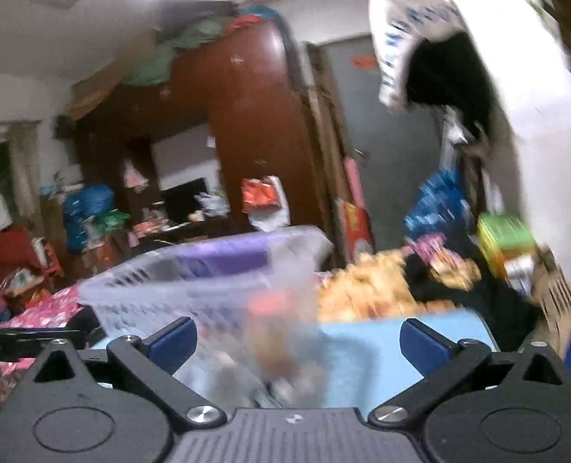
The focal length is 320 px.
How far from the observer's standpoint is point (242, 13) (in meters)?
2.462

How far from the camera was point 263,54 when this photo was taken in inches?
91.57

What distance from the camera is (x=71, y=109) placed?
10.033ft

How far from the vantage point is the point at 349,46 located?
2389 mm

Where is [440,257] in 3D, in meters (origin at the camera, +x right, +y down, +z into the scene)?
(0.569, 0.092, 1.083)

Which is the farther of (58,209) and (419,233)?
(58,209)

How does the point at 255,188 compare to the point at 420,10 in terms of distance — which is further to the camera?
the point at 255,188

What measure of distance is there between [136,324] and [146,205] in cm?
322.2

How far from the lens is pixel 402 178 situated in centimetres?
252.9

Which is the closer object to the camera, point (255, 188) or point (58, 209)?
point (255, 188)

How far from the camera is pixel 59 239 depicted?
2943 millimetres

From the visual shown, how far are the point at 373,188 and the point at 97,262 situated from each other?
269.5 cm

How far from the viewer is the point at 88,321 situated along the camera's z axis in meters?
1.158

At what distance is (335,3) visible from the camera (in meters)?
2.518

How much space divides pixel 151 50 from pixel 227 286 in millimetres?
3279

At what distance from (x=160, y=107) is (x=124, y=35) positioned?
136.5 cm

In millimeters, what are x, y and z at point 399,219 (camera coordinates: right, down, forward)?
(963, -109, 2588)

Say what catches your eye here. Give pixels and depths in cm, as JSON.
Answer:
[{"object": "table", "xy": [368, 344], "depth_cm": 32.5}, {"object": "green box", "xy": [503, 232], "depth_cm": 93.1}]
